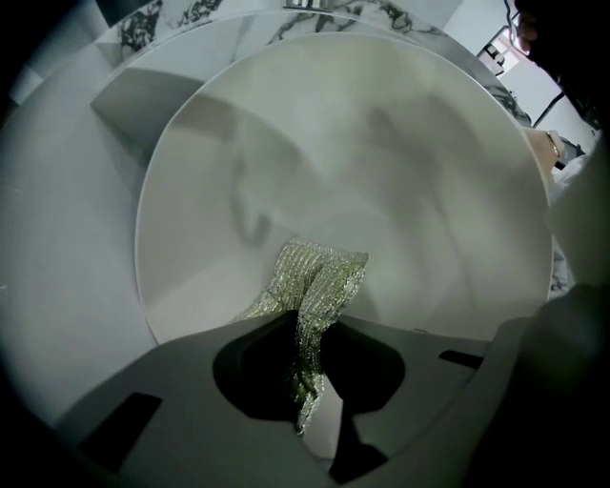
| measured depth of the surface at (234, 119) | 93 mm |
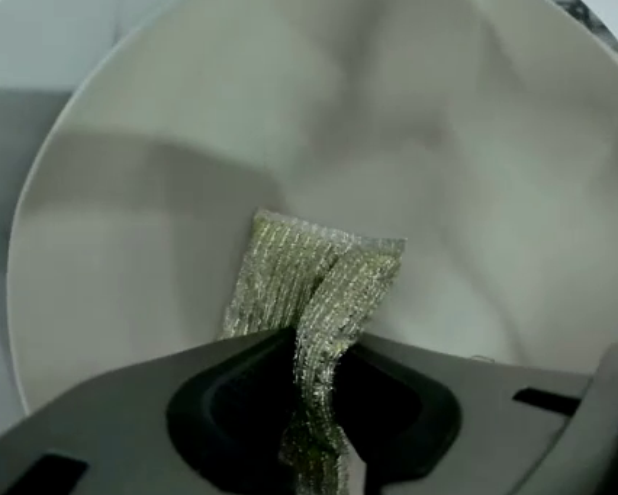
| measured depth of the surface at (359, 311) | 88 mm |
